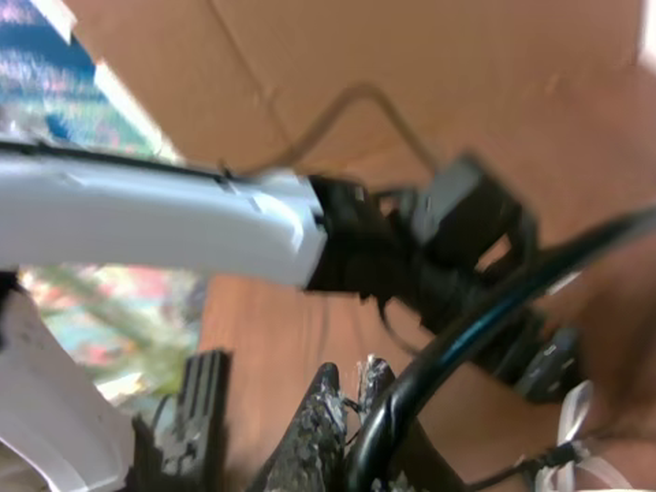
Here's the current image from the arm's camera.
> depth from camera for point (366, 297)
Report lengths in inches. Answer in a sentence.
The z-distance from the camera to point (366, 297) is 12 inches.
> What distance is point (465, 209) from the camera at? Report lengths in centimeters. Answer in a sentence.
The depth of point (465, 209) is 31 centimeters.
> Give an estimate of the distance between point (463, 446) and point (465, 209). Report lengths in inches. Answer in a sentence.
Point (465, 209) lies at a distance from point (463, 446) of about 10 inches.
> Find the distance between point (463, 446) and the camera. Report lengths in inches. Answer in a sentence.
Point (463, 446) has a depth from the camera of 17 inches.
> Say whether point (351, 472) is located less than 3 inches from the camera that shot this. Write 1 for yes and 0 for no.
1
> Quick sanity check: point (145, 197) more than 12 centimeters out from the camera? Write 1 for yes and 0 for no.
1
